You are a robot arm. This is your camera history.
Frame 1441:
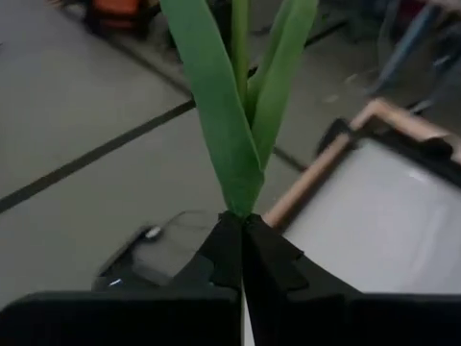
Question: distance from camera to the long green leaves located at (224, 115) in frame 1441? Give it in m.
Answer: 0.1

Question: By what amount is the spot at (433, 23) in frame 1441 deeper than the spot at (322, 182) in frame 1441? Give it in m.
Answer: 2.0

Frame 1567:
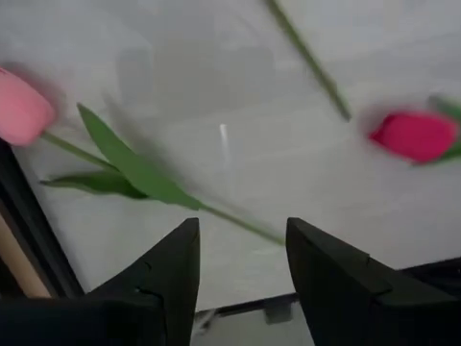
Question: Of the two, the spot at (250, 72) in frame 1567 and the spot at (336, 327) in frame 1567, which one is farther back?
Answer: spot at (250, 72) in frame 1567

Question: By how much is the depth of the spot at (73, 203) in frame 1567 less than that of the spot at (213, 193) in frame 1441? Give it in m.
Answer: 1.4

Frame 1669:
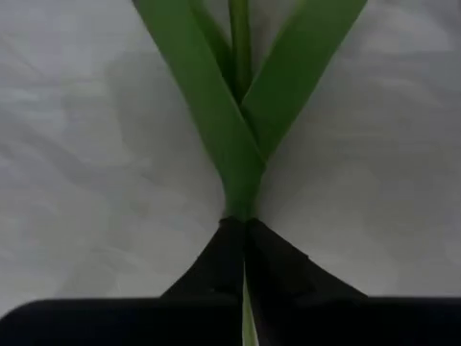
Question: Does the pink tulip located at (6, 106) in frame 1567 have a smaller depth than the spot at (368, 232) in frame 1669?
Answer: no

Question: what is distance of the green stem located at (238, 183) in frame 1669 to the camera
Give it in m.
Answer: 0.1

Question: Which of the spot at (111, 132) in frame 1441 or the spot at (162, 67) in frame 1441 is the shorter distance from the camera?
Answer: spot at (111, 132) in frame 1441

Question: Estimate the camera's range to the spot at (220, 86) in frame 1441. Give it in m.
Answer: 0.1

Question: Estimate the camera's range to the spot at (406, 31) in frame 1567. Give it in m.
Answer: 0.2

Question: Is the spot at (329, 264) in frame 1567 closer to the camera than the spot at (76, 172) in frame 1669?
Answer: yes

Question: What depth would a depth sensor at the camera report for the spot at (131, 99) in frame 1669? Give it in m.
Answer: 0.1

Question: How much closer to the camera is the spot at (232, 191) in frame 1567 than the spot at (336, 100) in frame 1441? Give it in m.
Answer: 2.3

